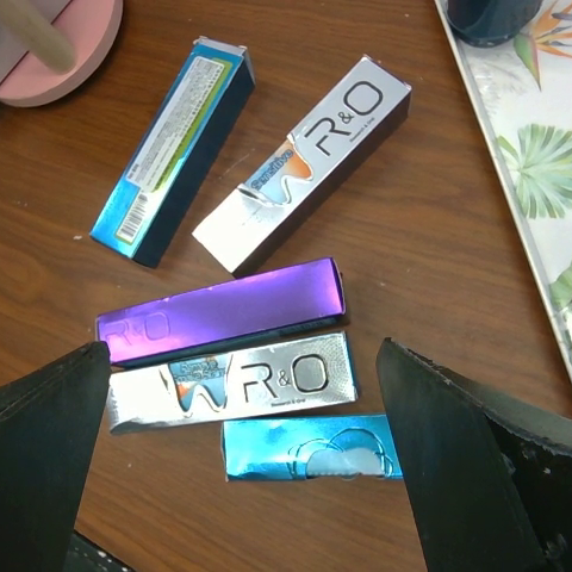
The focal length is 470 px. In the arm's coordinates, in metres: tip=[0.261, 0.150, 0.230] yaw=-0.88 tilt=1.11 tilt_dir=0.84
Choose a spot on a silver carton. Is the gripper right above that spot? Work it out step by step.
Silver carton: pixel (299, 374)
Going straight down, the gripper lands at: (318, 373)
Gap right in the image ≈ -0.013 m
Gap up in the image ≈ -0.001 m
Image right, in the arm's axes = (cos(yaw), sin(yaw)) = (cos(-0.88), sin(-0.88)) = (0.637, -0.771)
Image up, in the arm's axes = (-sin(yaw), cos(yaw)) = (0.771, 0.637)
Move = gap right × image right + gap up × image up = -0.013 × (0.637, -0.771) + (-0.001) × (0.771, 0.637) = (-0.009, 0.009) m
Goal = tip + move = (0.261, 0.150) + (-0.009, 0.009) = (0.252, 0.159) m
Distance to move = √((-0.009)² + 0.009²) = 0.013 m
Lined up (within 0.02 m)? 0.013 < 0.02, so yes
